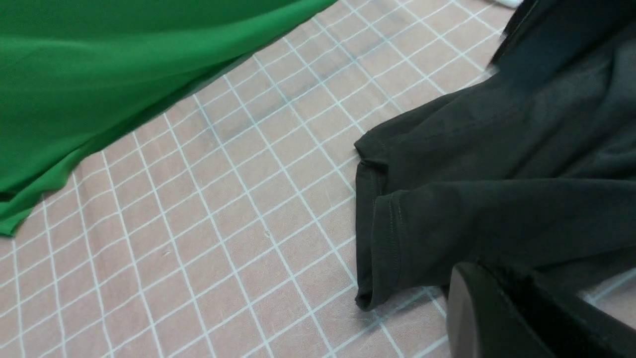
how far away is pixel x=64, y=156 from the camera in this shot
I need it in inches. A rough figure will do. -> 23 in.
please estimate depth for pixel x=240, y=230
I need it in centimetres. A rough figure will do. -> 47 cm.
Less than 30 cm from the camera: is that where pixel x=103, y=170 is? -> No.
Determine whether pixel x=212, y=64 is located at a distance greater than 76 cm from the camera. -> No.
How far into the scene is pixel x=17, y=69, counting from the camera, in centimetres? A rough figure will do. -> 49 cm.
